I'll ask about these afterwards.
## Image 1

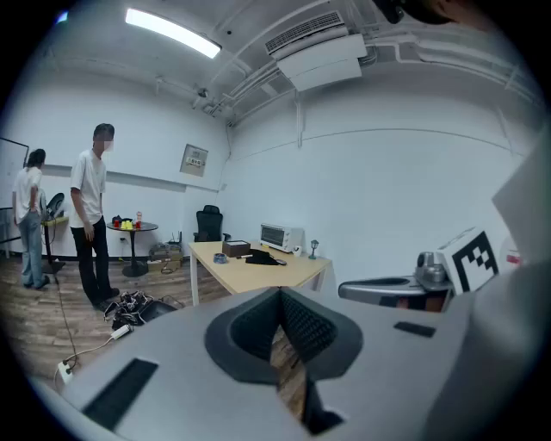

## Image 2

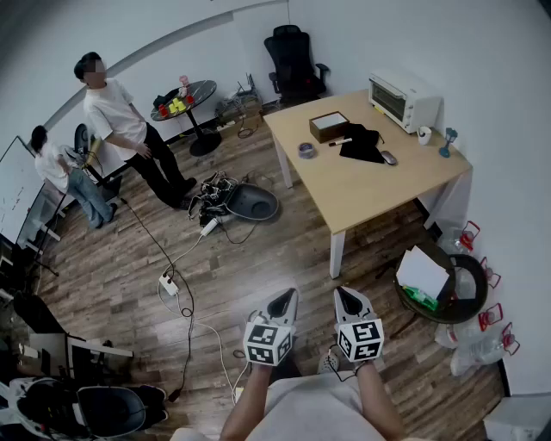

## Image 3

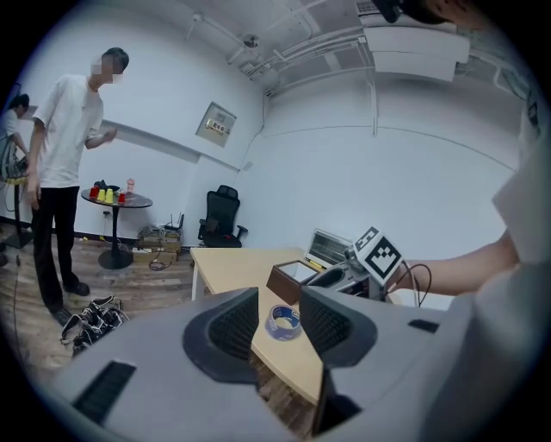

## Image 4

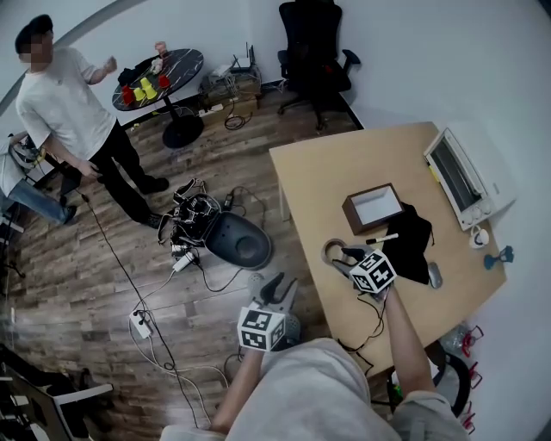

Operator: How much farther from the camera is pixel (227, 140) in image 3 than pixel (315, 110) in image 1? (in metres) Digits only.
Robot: 0.29
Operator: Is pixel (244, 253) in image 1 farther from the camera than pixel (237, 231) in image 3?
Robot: No
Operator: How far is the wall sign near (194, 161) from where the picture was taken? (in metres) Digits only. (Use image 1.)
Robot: 2.11
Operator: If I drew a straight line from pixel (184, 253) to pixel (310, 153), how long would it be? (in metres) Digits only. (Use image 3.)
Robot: 2.17
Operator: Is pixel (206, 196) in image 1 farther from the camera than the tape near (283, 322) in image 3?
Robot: Yes
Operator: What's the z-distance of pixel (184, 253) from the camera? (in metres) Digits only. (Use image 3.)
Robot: 1.68
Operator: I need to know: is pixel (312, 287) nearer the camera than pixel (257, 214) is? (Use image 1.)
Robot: Yes
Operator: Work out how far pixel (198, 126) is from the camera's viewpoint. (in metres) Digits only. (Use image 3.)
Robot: 1.35
